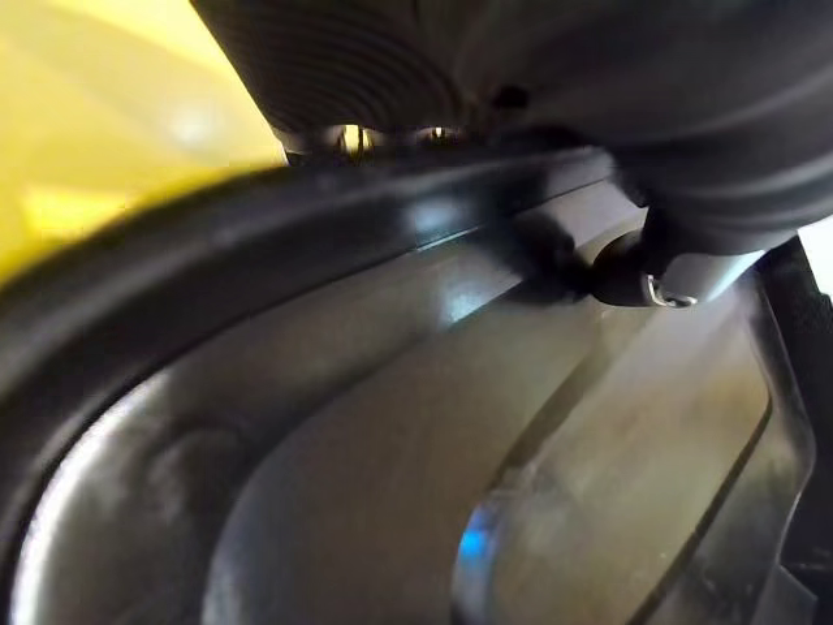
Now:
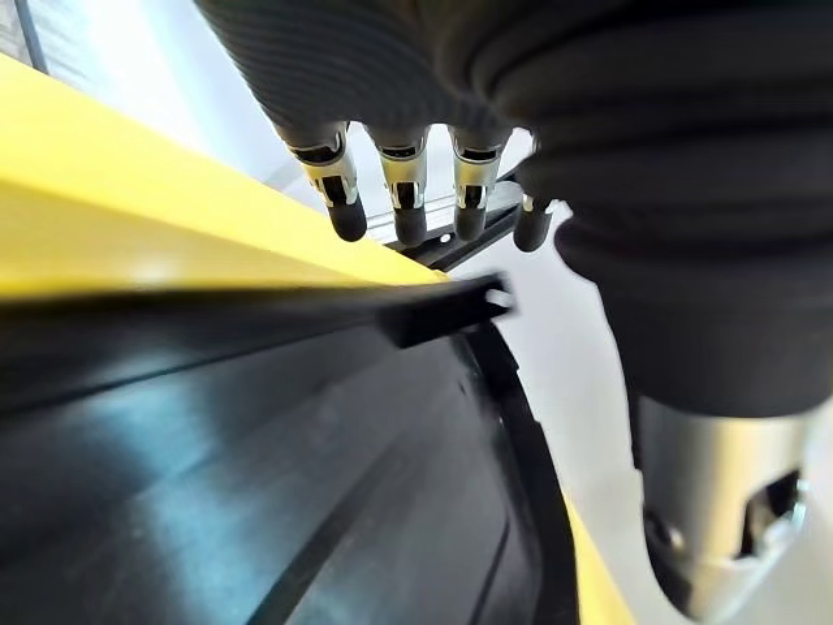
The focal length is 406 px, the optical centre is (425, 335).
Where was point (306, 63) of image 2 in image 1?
on the gripper
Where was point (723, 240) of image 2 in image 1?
on the gripper
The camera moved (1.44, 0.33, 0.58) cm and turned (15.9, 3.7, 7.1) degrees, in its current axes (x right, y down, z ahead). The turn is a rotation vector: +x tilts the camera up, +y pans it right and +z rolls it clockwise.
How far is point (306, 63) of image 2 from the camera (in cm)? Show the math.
Same point in image 1: it moves with the camera, so can't triangulate
Estimated depth: about 7.7 cm
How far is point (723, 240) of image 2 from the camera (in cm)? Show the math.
Same point in image 1: it moves with the camera, so can't triangulate
Estimated depth: about 5.4 cm
